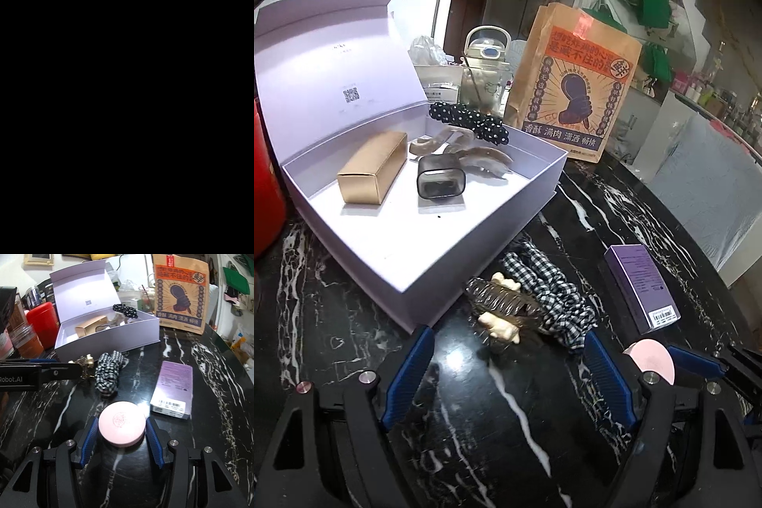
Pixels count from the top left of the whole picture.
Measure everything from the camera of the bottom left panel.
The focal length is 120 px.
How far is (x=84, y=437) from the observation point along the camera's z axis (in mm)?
80

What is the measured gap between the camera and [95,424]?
107 mm

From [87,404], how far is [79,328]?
0.791 ft

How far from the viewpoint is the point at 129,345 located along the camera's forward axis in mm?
245

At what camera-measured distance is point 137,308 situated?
402 millimetres

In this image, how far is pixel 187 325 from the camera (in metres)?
0.290

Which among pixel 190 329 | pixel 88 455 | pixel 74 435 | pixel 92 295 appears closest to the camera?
pixel 88 455

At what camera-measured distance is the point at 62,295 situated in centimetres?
31.0

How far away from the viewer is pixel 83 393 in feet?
0.591

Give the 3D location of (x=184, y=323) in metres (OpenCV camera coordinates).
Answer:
(0.166, -0.169, 0.292)

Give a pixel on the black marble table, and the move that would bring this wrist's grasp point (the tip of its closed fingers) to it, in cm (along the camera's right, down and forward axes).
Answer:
[212,379], offset (15.5, -4.8, 4.5)

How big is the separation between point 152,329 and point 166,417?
7.37 inches

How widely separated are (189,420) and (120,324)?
0.976ft

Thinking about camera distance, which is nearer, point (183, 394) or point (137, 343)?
point (183, 394)

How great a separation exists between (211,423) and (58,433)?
0.679 feet

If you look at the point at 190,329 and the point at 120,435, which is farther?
the point at 190,329

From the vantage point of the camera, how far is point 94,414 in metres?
0.153

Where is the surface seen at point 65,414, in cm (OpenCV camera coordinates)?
(-9.0, 4.8, 15.5)
